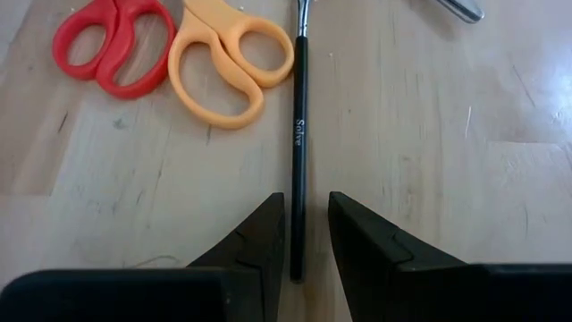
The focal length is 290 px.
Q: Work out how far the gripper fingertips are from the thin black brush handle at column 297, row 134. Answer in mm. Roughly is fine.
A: 31
